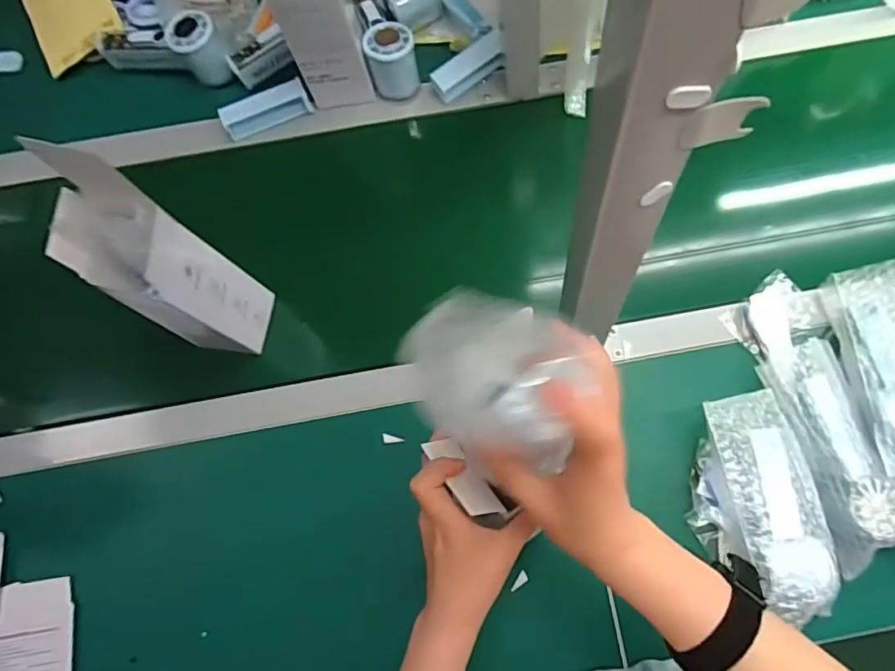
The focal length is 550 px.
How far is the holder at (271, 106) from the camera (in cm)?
63.6
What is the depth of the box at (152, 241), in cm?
48.6
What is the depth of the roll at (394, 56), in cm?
63.2
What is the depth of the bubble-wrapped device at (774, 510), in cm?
49.3
